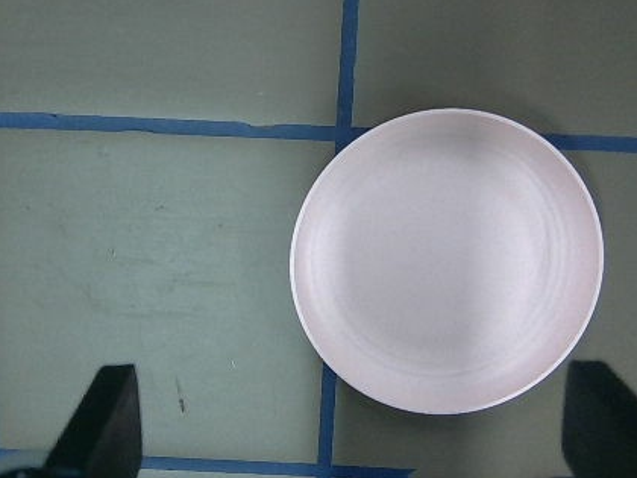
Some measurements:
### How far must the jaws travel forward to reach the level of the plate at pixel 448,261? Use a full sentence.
In the pointing direction, the distance still to close between the jaws and the plate at pixel 448,261 is 307 mm.

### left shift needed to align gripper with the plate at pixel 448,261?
No.

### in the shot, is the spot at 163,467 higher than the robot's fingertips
No.

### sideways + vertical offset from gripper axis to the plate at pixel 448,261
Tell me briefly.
Go 80 mm to the right and 60 mm down.

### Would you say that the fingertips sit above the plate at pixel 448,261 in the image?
No.

